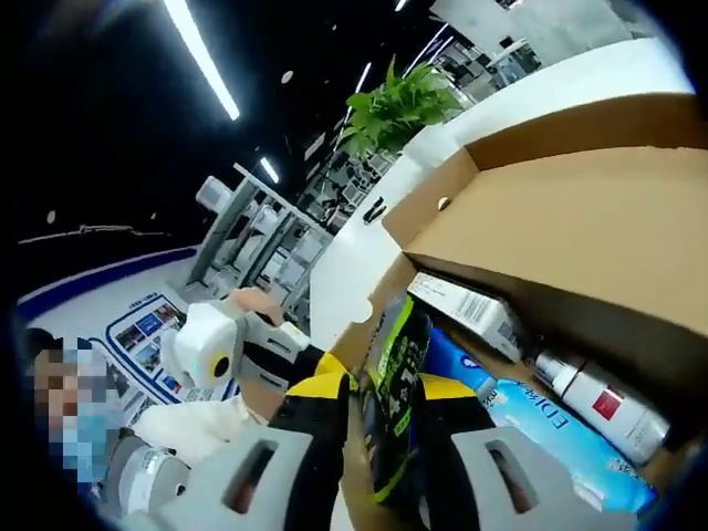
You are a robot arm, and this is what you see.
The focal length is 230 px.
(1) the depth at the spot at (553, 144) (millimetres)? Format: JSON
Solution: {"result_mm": 140}
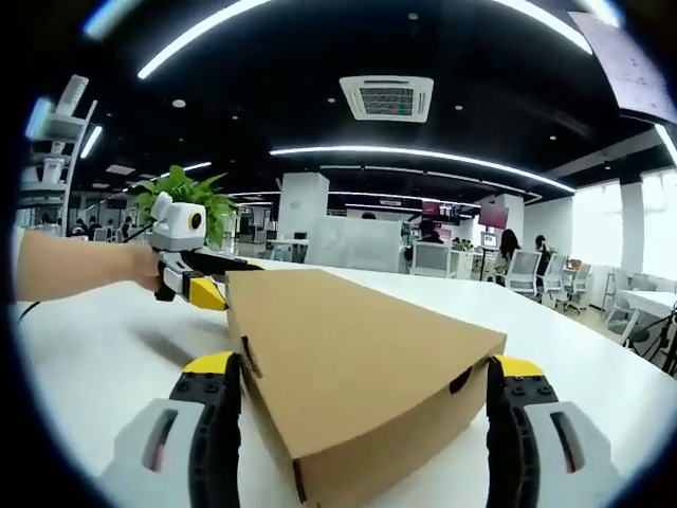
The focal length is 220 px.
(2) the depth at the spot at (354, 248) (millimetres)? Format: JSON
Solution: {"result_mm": 1073}
